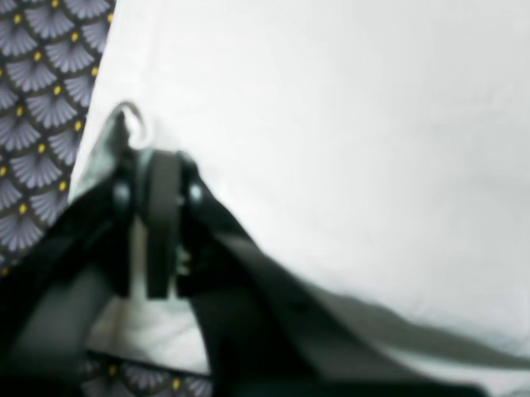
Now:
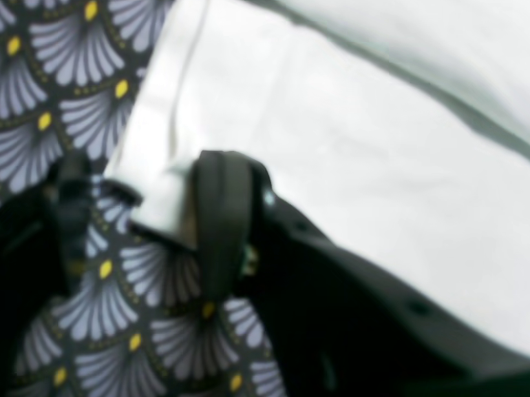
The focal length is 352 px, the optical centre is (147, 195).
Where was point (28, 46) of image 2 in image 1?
out of view
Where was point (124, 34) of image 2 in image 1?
[43, 217]
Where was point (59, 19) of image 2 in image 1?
[6, 214]
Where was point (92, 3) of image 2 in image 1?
[23, 203]
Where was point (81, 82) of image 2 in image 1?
[22, 246]
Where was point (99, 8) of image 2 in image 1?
[28, 205]
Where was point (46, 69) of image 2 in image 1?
[2, 243]
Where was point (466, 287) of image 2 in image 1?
hidden
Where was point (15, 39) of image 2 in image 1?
out of view
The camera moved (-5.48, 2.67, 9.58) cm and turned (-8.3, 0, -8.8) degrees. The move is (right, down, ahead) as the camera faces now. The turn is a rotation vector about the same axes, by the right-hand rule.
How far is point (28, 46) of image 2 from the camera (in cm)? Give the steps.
Same point in image 1: out of view, so can't triangulate
Depth ≈ 11.6 cm
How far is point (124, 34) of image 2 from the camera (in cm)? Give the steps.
Same point in image 1: (43, 217)
Lens distortion: small
With the camera's turn undone = (43, 217) rotated by (8.3, 0, 8.8) degrees = (44, 150)
Parallax in y = 150 - 34 = 116 px
Pixels from centre = 150 - 195 = -45 px
Depth = (focal length · move down - pixels from centre · move ahead) / parallax = (352 · 2.67 - (-45) · 9.58) / 116 = (939.84 - (-431.1)) / 116 = 1370.94 / 116 = 11.8 cm
